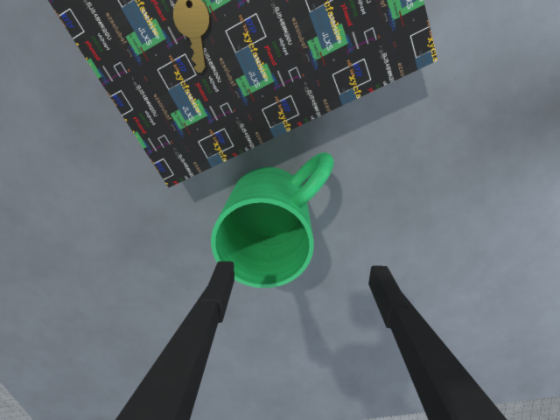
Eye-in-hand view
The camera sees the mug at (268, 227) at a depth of twenty-seven centimetres.
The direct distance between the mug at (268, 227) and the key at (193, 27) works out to sixteen centimetres.
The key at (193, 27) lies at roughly eighteen centimetres from the camera.
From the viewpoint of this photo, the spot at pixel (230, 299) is thirty-one centimetres away.
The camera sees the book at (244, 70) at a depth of nineteen centimetres.
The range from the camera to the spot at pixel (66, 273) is thirty centimetres.
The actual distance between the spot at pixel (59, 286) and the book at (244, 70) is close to twenty-nine centimetres.
